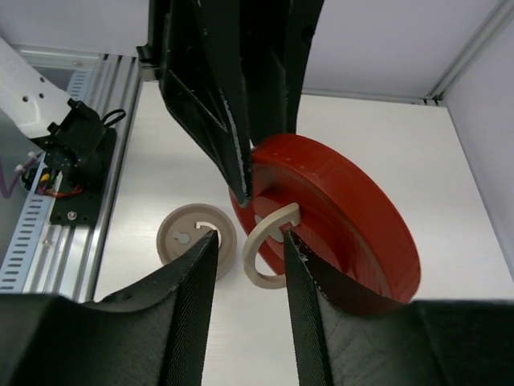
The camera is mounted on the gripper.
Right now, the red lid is 0.050 m from the gripper tips.
